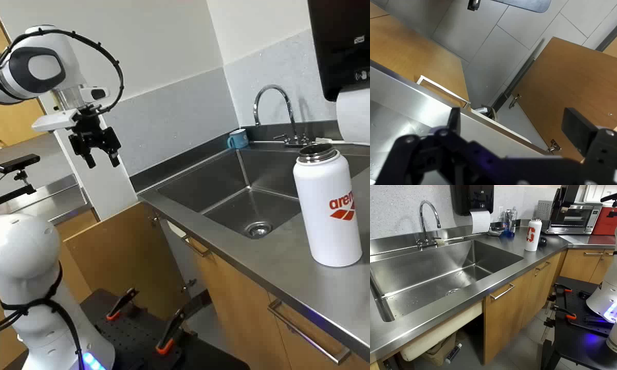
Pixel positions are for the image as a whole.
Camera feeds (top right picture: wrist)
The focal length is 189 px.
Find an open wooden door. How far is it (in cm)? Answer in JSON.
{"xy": [579, 85], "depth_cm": 88.8}
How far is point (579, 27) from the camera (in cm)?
131.7
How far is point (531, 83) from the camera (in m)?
1.222
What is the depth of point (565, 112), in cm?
15.6
